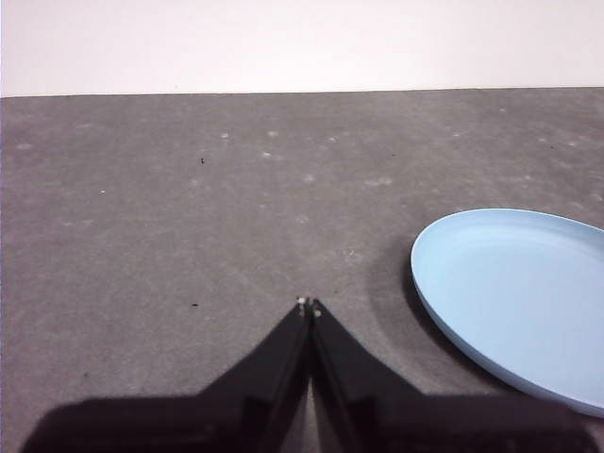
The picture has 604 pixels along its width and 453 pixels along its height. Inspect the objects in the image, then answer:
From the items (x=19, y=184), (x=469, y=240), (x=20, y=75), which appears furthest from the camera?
(x=20, y=75)

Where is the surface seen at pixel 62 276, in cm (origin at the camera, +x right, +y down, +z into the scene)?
(-18.2, 3.7, 31.8)

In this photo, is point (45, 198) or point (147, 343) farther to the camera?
point (45, 198)

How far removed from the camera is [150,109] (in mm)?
649

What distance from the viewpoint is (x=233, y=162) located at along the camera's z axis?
50.1 centimetres

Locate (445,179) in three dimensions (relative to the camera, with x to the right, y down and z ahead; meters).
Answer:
(0.156, -0.054, 0.490)

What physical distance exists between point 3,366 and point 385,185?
1.201ft

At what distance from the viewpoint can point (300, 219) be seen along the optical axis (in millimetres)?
402

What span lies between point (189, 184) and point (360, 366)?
39.2 centimetres

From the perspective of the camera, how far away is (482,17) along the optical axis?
75.2cm

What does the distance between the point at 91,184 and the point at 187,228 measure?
13.8 cm

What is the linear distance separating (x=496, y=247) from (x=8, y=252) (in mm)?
396

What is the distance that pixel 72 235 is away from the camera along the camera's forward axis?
1.191ft

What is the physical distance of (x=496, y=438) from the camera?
5.2 cm

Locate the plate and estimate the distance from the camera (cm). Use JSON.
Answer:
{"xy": [519, 298], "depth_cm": 31.3}

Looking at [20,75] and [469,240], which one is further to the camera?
[20,75]

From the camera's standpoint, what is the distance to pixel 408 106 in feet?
2.362

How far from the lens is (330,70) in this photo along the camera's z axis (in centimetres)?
75.4
